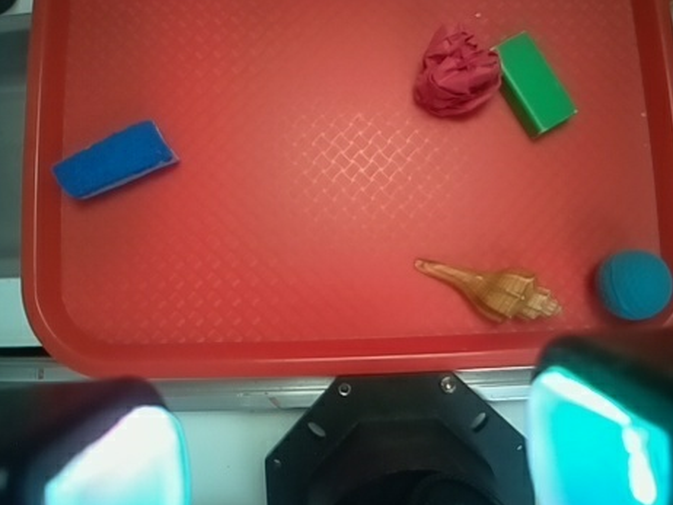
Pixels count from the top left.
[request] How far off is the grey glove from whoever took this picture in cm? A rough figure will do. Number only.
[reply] No grey glove in this image.
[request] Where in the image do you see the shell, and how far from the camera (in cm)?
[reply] 497,291, 27 centimetres
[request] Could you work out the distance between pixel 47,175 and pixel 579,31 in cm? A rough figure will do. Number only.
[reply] 35
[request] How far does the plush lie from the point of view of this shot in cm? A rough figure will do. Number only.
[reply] Not in this picture.
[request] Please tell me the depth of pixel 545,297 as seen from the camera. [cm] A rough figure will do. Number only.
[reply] 26
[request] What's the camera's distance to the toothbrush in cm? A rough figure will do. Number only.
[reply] Not visible.
